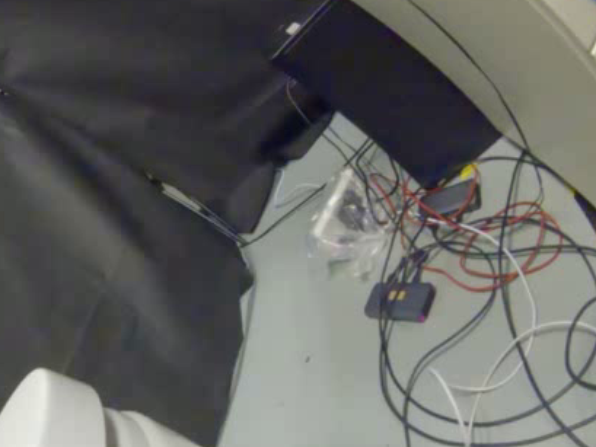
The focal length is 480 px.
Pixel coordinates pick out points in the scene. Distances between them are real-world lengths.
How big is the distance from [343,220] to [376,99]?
28.3 cm

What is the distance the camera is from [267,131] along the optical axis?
1259mm

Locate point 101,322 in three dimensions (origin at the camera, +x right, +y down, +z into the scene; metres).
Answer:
(-0.384, 0.221, 0.857)

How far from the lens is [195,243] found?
1129 mm

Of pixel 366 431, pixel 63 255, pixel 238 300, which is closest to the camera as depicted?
pixel 366 431

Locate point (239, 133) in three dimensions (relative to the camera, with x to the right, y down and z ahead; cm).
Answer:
(-12.9, -26.3, 122.3)

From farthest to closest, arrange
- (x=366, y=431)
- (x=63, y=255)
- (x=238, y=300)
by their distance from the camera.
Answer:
(x=238, y=300) → (x=63, y=255) → (x=366, y=431)

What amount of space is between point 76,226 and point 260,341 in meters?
0.474

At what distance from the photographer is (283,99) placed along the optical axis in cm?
124.2

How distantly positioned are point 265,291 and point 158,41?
699 millimetres

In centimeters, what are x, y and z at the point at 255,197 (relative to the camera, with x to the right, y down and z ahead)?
(-10.8, -7.7, 127.7)

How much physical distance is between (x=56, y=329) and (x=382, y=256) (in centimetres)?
61.2

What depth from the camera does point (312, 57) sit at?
2.179ft

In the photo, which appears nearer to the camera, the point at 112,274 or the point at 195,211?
the point at 112,274

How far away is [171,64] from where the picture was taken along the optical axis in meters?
1.047

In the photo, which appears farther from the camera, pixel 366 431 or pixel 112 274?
pixel 112 274

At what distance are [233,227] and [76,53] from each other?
2.038 feet

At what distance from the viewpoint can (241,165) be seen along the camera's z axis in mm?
1250

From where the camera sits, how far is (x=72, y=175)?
950 millimetres

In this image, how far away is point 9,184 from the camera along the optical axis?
0.891 m

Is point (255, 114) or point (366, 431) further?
point (255, 114)

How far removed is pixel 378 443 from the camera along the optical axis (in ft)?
1.819

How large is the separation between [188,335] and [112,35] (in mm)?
791
